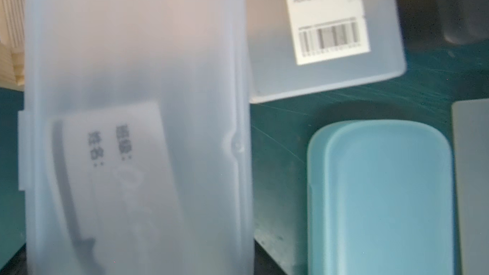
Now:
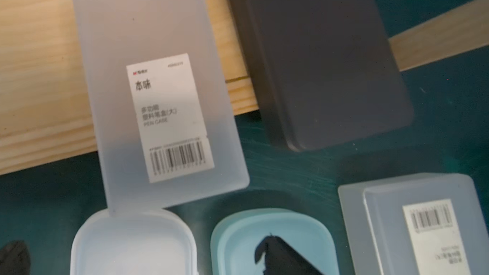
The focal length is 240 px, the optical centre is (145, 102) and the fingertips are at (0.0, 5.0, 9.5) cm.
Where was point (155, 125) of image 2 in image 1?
[306, 2]
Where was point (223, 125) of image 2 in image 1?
[382, 5]
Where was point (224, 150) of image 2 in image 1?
[381, 33]
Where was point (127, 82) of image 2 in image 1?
out of view
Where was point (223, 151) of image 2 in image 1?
[380, 34]
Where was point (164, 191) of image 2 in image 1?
[313, 74]
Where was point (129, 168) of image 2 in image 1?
[275, 49]
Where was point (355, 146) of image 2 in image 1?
[479, 61]
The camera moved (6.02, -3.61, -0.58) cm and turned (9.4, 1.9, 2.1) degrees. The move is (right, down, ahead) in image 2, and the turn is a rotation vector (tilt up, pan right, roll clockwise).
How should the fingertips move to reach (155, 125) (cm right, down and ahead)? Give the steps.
In image 1: (306, 2)
Lens distortion: small
Corrected for the turn = (306, 2) rotated by (-9.4, -1.9, -2.1) degrees = (284, 42)
Shift in x = 284 - 155 = 129 px
Pixels from centre = 284 - 145 = 139 px
Depth = (focal length * move right - pixels from centre * move ahead) / shift = (240 * 6.02 - 139 * (-0.58)) / 129 = (1444.8 - (-80.62)) / 129 = 1525.42 / 129 = 11.8 cm
Right of the camera = (x - centre x) * depth / focal length = (155 - 145) * 11.8 / 240 = 0.5 cm
Down from the camera = (y - centre y) * depth / focal length = (125 - 102) * 11.8 / 240 = 1.1 cm
Offset = (right, down, depth) - fingertips = (0.5, 1.1, 11.8) - (0.0, 5.0, 9.5) = (0.5, -3.9, 2.3) cm
Would closing now pinch that exact spot? no
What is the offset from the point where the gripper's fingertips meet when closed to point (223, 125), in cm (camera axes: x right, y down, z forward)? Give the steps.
In image 1: (382, 5)
Lens distortion: small
Corrected for the turn = (382, 5) rotated by (-9.4, -1.9, -2.1) degrees = (353, 43)
Shift in x = 353 - 223 = 130 px
Pixels from centre = 353 - 145 = 208 px
Depth = (focal length * move right - pixels from centre * move ahead) / shift = (240 * 6.02 - 208 * (-0.58)) / 130 = (1444.8 - (-120.64)) / 130 = 1565.44 / 130 = 12.0 cm
Right of the camera = (x - centre x) * depth / focal length = (223 - 145) * 12.0 / 240 = 3.9 cm
Down from the camera = (y - centre y) * depth / focal length = (125 - 102) * 12.0 / 240 = 1.1 cm
Offset = (right, down, depth) - fingertips = (3.9, 1.1, 12.0) - (0.0, 5.0, 9.5) = (3.9, -3.9, 2.5) cm
Would closing now pinch that exact spot? no
